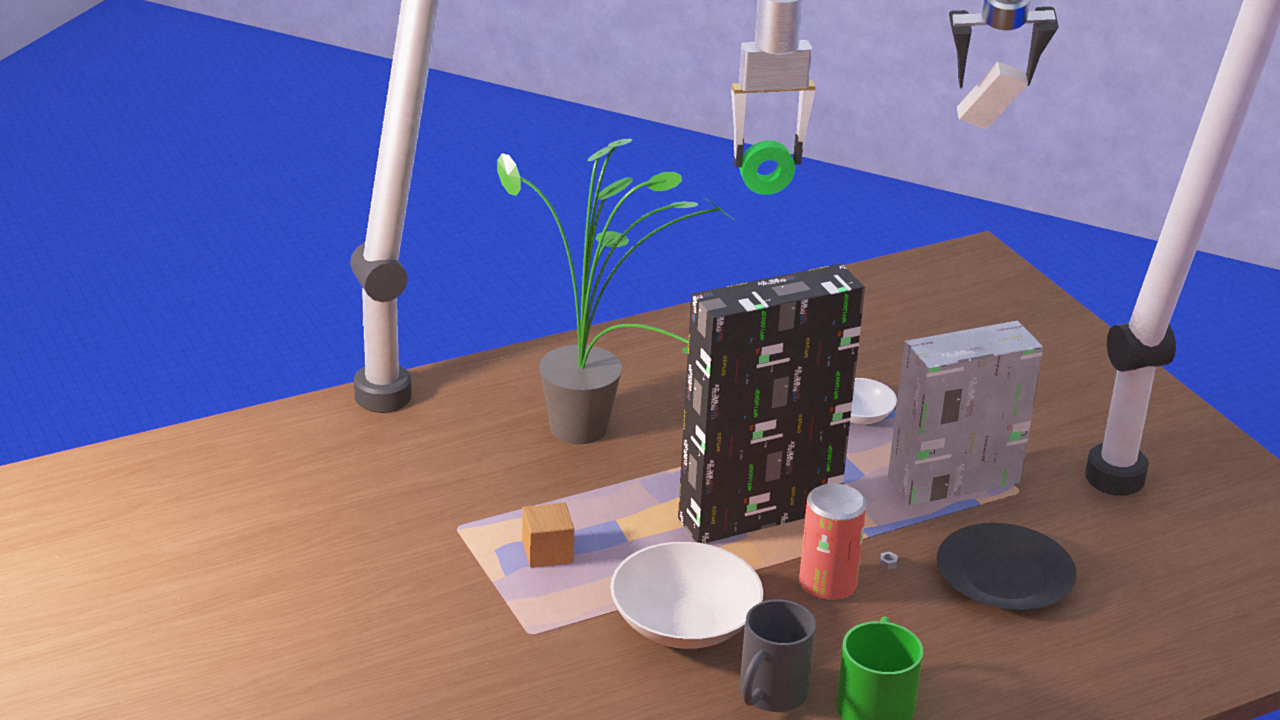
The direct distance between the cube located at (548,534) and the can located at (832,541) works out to 0.32 m.
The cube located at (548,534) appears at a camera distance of 2.42 m.
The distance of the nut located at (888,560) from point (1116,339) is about 0.38 m.
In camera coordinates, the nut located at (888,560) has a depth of 2.48 m.
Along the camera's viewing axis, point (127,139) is 5.20 m out.
